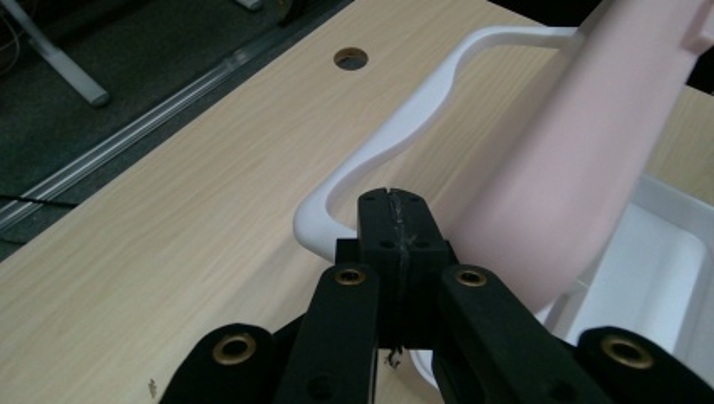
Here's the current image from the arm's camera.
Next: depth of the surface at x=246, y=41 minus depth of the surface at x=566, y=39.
With the surface at x=566, y=39 set to zero depth, the surface at x=246, y=41 sits at 128.5 cm.
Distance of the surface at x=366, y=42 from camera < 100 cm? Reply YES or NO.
YES
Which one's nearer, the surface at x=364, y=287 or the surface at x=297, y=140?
Of the surface at x=364, y=287 and the surface at x=297, y=140, the camera is closer to the surface at x=364, y=287.
